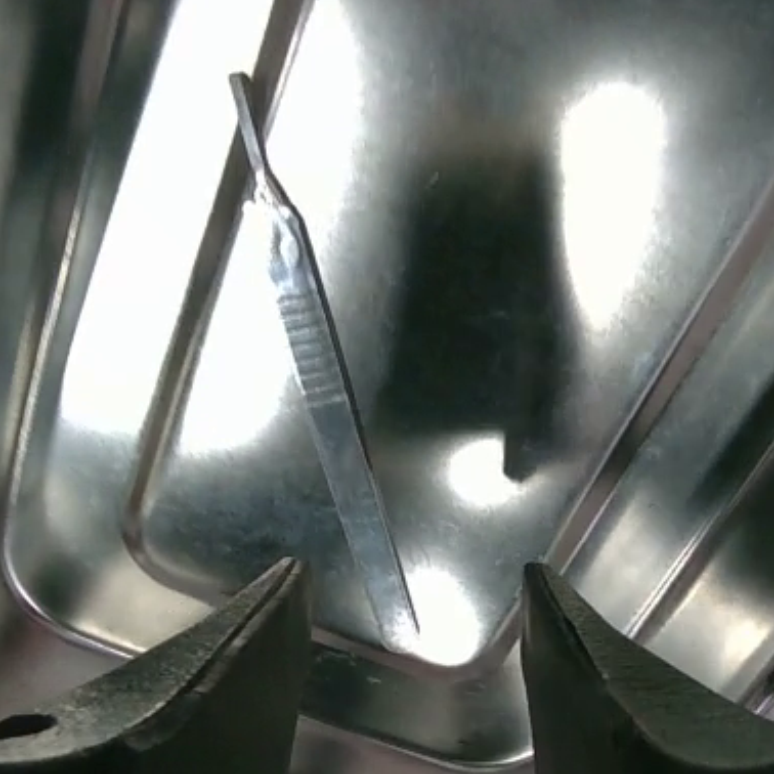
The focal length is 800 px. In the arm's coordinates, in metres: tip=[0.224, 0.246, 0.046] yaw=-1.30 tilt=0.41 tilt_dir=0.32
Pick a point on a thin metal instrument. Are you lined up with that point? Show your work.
Thin metal instrument: pixel (293, 269)
Going straight down, the gripper lands at: (422, 510)
Error right in the picture ≈ -0.023 m
Error up in the picture ≈ 0.052 m
Picture right, in the arm's axes = (cos(yaw), sin(yaw)) = (cos(-1.30), sin(-1.30)) = (0.267, -0.964)
Picture up, in the arm's axes = (-sin(yaw), cos(yaw)) = (0.964, 0.267)
Move = error right × picture right + error up × picture up = -0.023 × (0.267, -0.964) + 0.052 × (0.964, 0.267) = (0.044, 0.036) m
Target = tip + move = (0.224, 0.246) + (0.044, 0.036) = (0.268, 0.282) m
Length of the move = √(0.044² + 0.036²) = 0.057 m
Lined up (within 0.02 m)? 0.057 ≥ 0.02, so no
